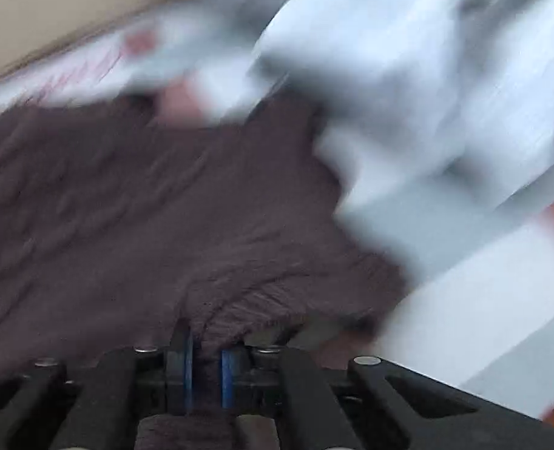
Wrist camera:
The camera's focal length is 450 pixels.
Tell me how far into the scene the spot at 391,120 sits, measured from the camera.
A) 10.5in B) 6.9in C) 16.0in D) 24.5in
A
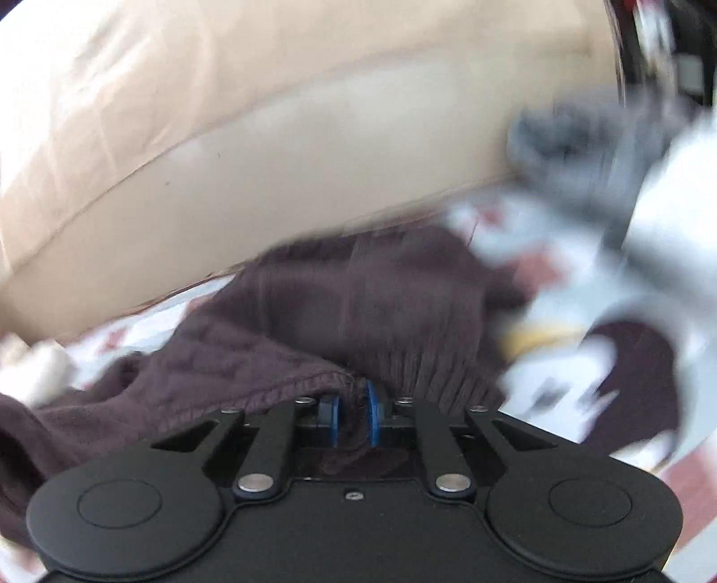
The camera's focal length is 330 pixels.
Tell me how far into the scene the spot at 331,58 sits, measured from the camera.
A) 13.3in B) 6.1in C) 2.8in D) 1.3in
A
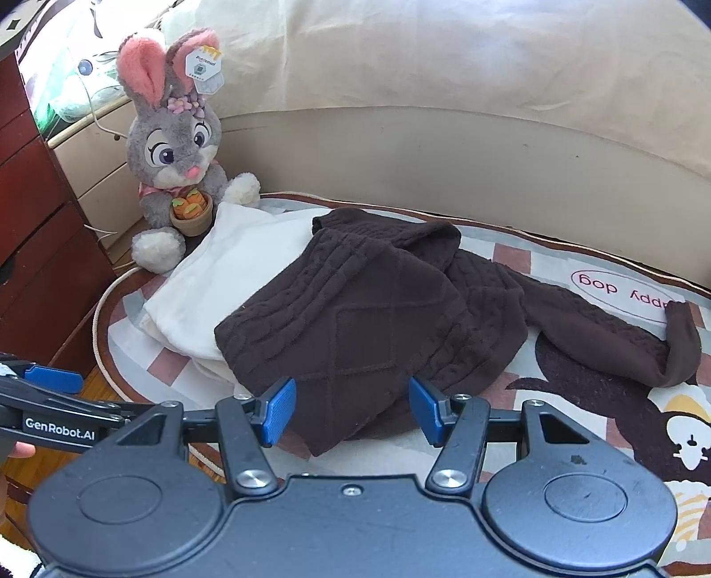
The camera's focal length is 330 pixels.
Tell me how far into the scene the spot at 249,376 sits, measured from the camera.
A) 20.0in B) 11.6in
B
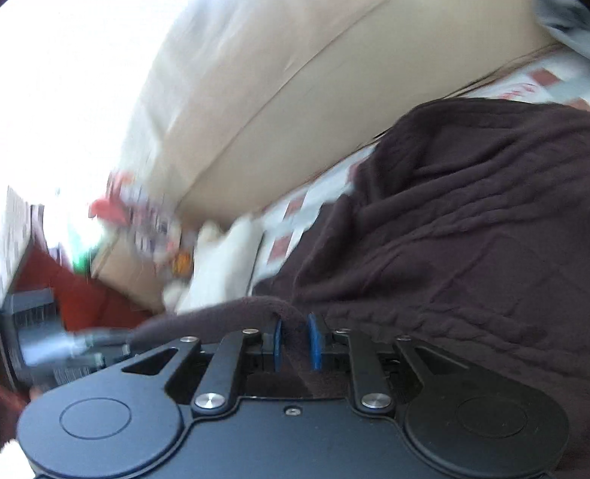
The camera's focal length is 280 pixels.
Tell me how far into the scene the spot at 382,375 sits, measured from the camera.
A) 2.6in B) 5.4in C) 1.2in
A
